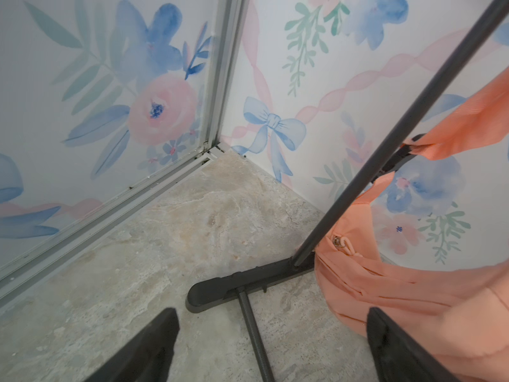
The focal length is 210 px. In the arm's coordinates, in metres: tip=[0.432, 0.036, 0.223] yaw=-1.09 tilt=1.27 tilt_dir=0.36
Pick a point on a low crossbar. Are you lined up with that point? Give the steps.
Low crossbar: at (254, 330)
Going straight down, the gripper lands at: (205, 378)
Error right in the image ≈ 0.048 m
Error up in the image ≈ 0.043 m
Image right, in the arm's axes = (cos(yaw), sin(yaw)) = (cos(-1.09), sin(-1.09)) = (0.462, -0.887)
Image up, in the arm's axes = (-sin(yaw), cos(yaw)) = (0.887, 0.462)
Move = error right × image right + error up × image up = 0.048 × (0.462, -0.887) + 0.043 × (0.887, 0.462) = (0.060, -0.023) m
New position = tip + move = (0.432, 0.036) + (0.060, -0.023) = (0.492, 0.013) m
Length of the move = √(0.060² + (-0.023)²) = 0.064 m
Lined up (within 0.02 m)? 0.064 ≥ 0.02, so no
